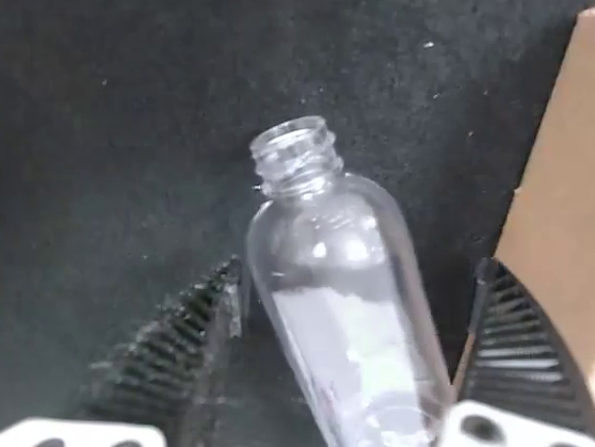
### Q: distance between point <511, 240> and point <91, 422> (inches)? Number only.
4.8

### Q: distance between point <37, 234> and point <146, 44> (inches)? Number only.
2.5

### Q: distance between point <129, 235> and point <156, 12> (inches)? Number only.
2.4

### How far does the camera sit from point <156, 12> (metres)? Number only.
0.116

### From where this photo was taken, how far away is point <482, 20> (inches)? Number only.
5.0

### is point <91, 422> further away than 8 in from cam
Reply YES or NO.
NO

